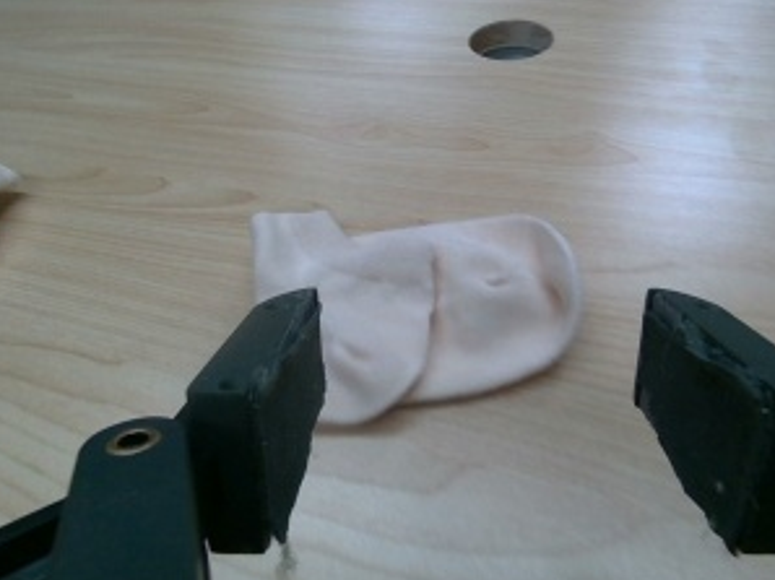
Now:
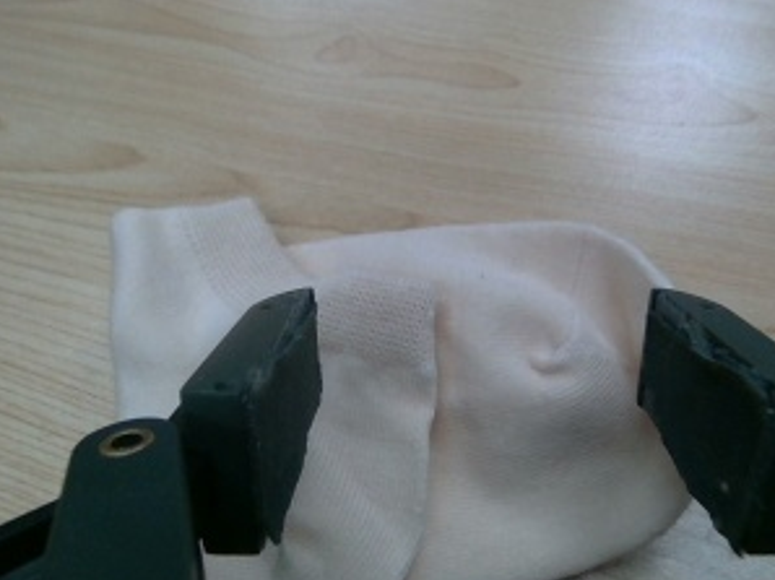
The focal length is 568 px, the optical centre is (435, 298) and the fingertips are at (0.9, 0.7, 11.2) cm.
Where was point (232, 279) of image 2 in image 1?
[318, 250]
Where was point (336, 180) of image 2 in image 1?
[375, 204]
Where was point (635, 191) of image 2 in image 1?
[559, 202]
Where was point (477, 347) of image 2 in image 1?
[455, 273]
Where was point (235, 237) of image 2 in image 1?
[318, 229]
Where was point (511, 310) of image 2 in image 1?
[476, 256]
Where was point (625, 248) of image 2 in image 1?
[546, 228]
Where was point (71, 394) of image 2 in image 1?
[222, 318]
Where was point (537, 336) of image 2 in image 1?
[491, 268]
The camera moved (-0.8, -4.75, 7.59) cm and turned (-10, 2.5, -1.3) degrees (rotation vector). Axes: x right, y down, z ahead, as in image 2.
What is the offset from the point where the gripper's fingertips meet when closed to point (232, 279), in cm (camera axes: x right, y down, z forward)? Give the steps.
Same point in image 1: (318, 250)
Lens distortion: small
With the camera's turn undone = (318, 250) rotated by (10, -2.5, 1.3) degrees = (290, 143)
Disparity in y = 143 - 279 = -136 px
Pixels from centre = 143 - 298 = -155 px
Depth = (focal length × move down - pixels from centre × move ahead) / disparity = (568 × (-4.75) - (-155) × 7.59) / (-136) = (-2698 - (-1176.45)) / (-136) = -1521.55 / (-136) = 11.2 cm
Right of the camera = (x - centre x) × depth / focal length = (232 - 435) × 11.2 / 568 = -4.0 cm
Down from the camera = (y - centre y) × depth / focal length = (279 - 298) × 11.2 / 568 = -0.4 cm
From the fingertips = (right, down, depth) - fingertips = (-4.0, -0.4, 11.2) - (0.9, 0.7, 11.2) = (-4.9, -1.1, 0.0) cm
Between the fingers? maybe
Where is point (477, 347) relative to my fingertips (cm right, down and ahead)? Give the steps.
Same point in image 1: (455, 273)
Lens distortion: small
With the camera's turn undone = (455, 273) rotated by (10, -2.5, 1.3) degrees = (432, 172)
Disparity in y = 172 - 347 = -175 px
Pixels from centre = 172 - 298 = -126 px
Depth = (focal length × move down - pixels from centre × move ahead) / disparity = (568 × (-4.75) - (-126) × 7.59) / (-175) = (-2698 - (-956.34)) / (-175) = -1741.66 / (-175) = 10.0 cm
Right of the camera = (x - centre x) × depth / focal length = (477 - 435) × 10.0 / 568 = 0.7 cm
Down from the camera = (y - centre y) × depth / focal length = (347 - 298) × 10.0 / 568 = 0.9 cm
From the fingertips = (right, down, depth) - fingertips = (0.7, 0.9, 10.0) - (0.9, 0.7, 11.2) = (-0.2, 0.2, -1.2) cm
Between the fingers? yes
